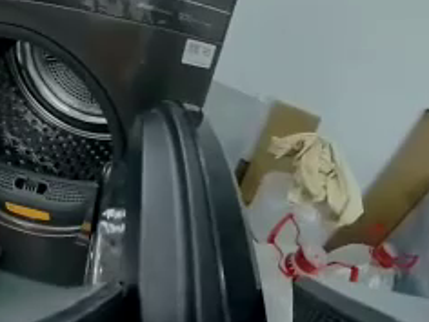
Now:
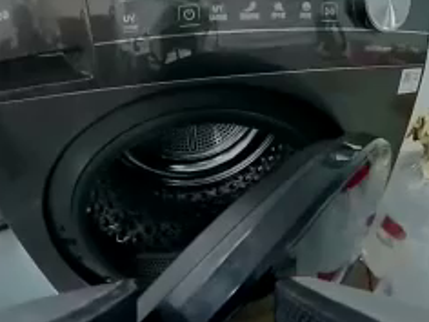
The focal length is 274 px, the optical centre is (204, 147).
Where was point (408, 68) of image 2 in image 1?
[194, 39]
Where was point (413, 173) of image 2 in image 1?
[278, 192]
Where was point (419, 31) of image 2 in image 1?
[208, 6]
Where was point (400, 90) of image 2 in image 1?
[185, 59]
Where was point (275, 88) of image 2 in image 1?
[55, 19]
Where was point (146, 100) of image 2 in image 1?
out of view
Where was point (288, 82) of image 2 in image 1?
[65, 17]
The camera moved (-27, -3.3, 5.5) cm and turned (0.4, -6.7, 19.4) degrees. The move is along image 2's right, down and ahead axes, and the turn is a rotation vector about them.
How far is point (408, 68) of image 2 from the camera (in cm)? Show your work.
In image 1: (194, 39)
Lens distortion: too large to triangulate
Depth by eye: about 29.1 cm
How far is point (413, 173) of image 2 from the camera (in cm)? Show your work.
In image 1: (278, 192)
Lens distortion: too large to triangulate
Depth by eye: about 68.7 cm
